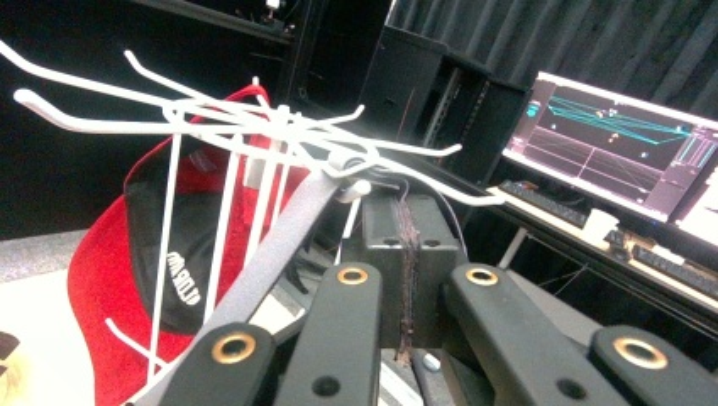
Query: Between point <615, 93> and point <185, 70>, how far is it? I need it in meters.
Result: The distance is about 1.52 metres.
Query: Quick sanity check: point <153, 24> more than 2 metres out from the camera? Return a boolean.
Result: false
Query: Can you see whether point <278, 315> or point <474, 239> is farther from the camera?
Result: Point <474, 239> lies farther out.
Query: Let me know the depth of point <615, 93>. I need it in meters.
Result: That's 1.27 metres.
